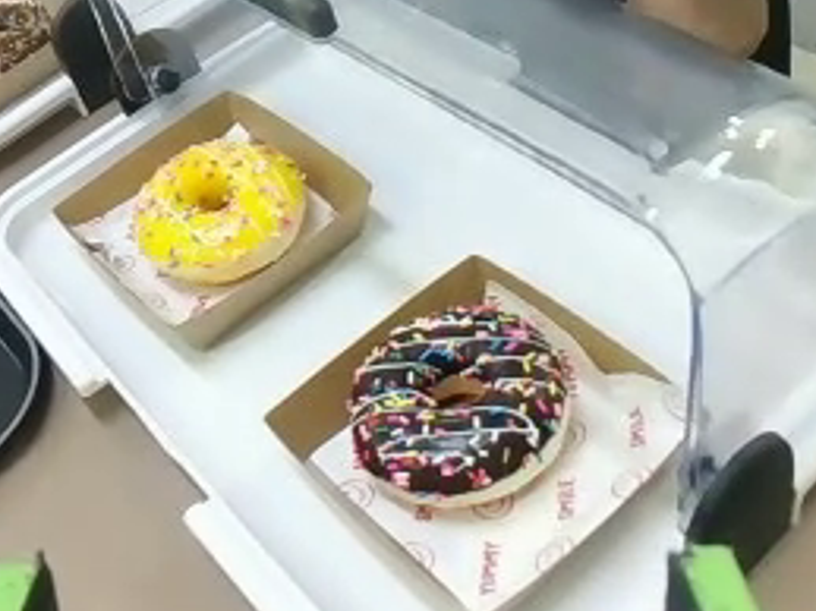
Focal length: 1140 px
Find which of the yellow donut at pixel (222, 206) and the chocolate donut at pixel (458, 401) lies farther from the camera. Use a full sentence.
In this photo, of the yellow donut at pixel (222, 206) and the chocolate donut at pixel (458, 401), the more distant one is the yellow donut.
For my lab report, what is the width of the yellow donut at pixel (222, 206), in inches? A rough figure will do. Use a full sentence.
From the image, the width of the yellow donut at pixel (222, 206) is estimated at 4 inches.
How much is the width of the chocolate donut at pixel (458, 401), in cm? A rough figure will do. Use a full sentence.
A grasp on the chocolate donut at pixel (458, 401) requires a jaw opening of about 9 centimetres.
